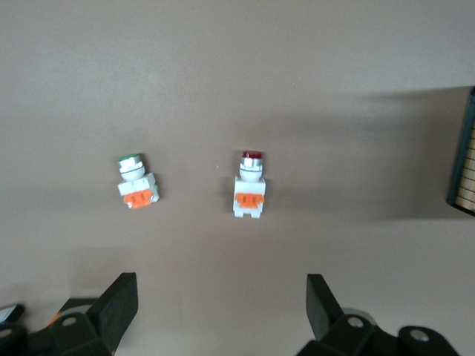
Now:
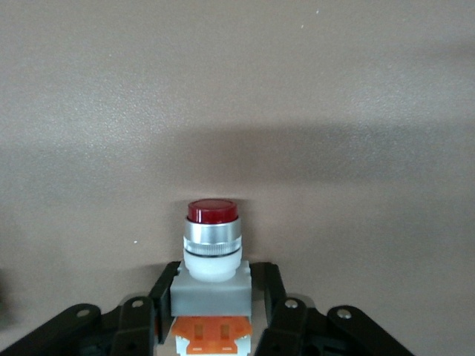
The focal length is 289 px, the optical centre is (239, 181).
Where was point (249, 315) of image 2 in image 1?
[263, 194]
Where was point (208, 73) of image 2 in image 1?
[253, 99]
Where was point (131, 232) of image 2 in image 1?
[215, 162]
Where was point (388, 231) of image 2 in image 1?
[321, 169]
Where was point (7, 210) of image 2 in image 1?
[166, 149]
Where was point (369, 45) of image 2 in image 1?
[319, 92]
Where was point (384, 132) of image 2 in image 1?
[322, 128]
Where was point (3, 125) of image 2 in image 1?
[168, 115]
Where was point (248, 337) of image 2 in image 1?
[262, 203]
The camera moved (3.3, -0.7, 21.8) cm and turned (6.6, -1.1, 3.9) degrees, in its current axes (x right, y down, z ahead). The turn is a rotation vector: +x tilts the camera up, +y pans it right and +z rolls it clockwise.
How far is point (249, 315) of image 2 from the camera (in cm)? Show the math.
Match in image 1: (263, 194)
Lens distortion: small
With the camera's turn undone = (263, 194) rotated by (-6.6, 1.1, -3.9) degrees = (271, 226)
Disparity in y = 226 - 315 = -89 px
Pixels from centre = 226 - 181 = 45 px
Depth = (focal length · move down - pixels from centre · move ahead) / disparity = (289 · (-0.7) - 45 · 21.8) / (-89) = (-202.3 - 981) / (-89) = -1183.3 / (-89) = 13.3 cm
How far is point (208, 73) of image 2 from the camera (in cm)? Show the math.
Match in image 1: (253, 99)
Lens distortion: small
With the camera's turn undone = (253, 99) rotated by (-6.6, 1.1, -3.9) degrees = (254, 133)
Disparity in y = 133 - 73 = 60 px
Pixels from centre = 133 - 181 = -48 px
Depth = (focal length · move down - pixels from centre · move ahead) / disparity = (289 · (-0.7) - (-48) · 21.8) / 60 = (-202.3 - (-1046.4)) / 60 = 844.1 / 60 = 14.1 cm
